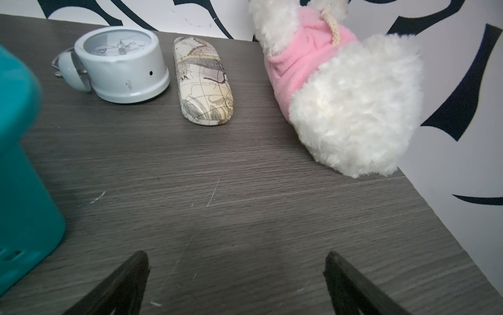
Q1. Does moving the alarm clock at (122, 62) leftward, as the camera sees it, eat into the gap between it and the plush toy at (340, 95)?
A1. No.

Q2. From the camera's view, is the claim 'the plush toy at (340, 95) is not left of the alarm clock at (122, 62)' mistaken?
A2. No.

